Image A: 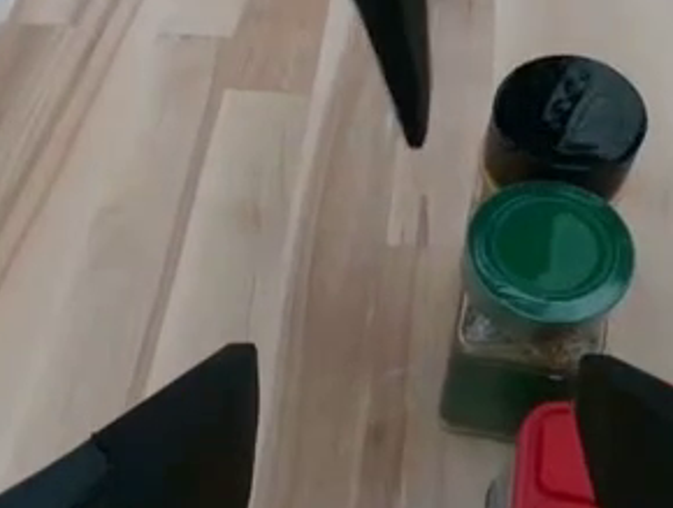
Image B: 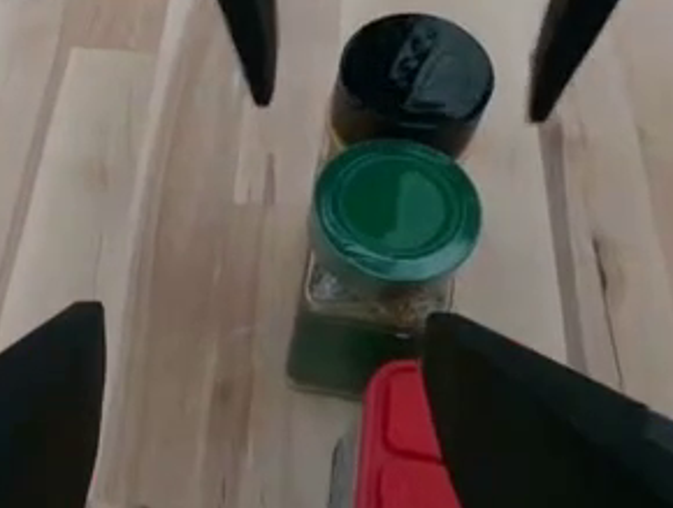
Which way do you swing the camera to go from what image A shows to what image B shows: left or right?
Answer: right
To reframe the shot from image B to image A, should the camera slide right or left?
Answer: left
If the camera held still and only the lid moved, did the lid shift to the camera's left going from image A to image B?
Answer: yes
